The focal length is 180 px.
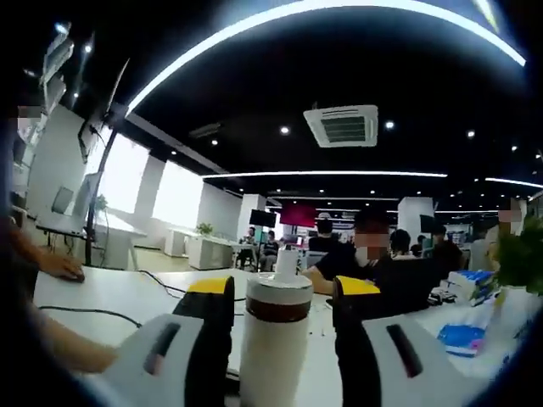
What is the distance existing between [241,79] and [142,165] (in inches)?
143.21

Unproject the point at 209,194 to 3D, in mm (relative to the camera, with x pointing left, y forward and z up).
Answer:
(2511, 5941, 104)

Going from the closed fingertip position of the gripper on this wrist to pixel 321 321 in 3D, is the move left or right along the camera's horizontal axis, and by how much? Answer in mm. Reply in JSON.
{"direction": "right", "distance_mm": 113}

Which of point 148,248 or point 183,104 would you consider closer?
point 183,104

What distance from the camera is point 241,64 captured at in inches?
71.72

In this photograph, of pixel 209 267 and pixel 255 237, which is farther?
pixel 255 237

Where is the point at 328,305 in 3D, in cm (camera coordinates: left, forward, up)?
(-18.3, 58.8, -42.1)

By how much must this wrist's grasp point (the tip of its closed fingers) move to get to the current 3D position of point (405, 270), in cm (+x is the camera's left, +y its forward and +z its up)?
(-39.0, 31.2, -18.2)

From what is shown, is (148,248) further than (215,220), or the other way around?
(215,220)

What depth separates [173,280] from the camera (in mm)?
589

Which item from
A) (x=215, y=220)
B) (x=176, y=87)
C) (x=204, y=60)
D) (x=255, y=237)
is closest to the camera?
(x=204, y=60)

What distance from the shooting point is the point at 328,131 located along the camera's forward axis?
99.69 inches

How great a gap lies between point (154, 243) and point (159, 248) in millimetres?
208

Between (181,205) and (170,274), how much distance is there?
5.04m

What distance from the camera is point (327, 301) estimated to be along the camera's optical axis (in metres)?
0.62

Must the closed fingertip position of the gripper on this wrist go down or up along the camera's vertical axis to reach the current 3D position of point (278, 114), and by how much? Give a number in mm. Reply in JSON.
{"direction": "up", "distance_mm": 1442}

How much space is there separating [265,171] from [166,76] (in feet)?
12.58

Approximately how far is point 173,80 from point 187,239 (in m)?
3.76

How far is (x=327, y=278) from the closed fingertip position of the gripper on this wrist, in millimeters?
861

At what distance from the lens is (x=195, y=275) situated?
0.75 m

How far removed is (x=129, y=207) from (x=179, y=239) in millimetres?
1615

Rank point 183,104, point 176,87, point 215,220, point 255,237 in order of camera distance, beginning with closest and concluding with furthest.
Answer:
point 176,87 < point 183,104 < point 255,237 < point 215,220

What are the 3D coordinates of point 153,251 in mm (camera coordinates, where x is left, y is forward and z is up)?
(3340, 3657, -1412)

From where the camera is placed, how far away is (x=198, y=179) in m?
5.73

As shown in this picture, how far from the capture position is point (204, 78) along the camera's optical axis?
204.4 cm

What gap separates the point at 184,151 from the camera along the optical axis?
4.21m

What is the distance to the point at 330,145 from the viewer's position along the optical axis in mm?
2919
